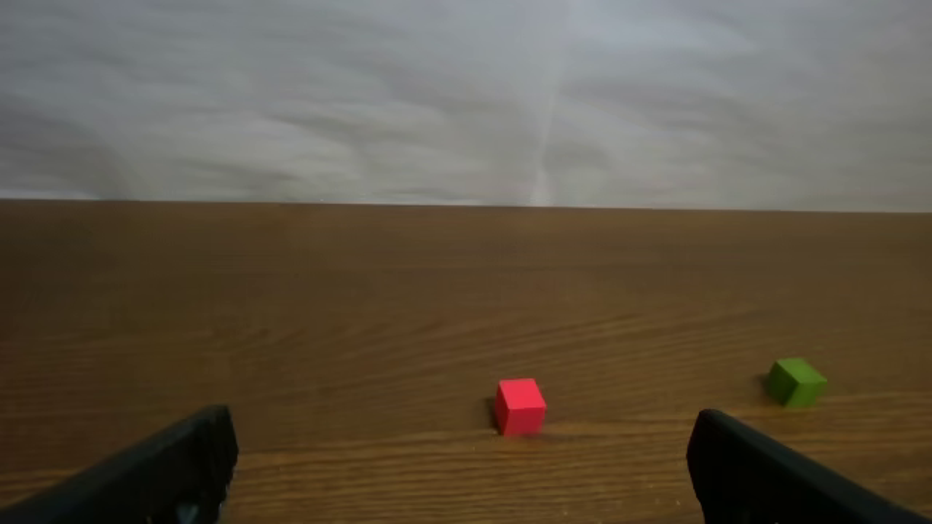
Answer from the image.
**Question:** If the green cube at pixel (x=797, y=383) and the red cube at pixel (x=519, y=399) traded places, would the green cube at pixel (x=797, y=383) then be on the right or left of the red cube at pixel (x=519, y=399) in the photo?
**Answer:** Left

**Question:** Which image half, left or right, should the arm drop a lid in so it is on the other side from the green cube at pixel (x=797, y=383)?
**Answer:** Left

